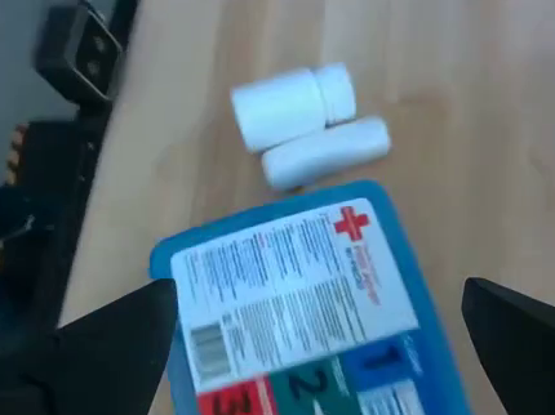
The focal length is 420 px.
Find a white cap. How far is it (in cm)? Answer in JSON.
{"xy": [333, 76], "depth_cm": 24.7}
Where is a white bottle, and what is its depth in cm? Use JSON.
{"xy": [298, 102], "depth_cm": 24.2}
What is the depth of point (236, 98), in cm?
23.4
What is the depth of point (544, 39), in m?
0.279
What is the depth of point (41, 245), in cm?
26.9
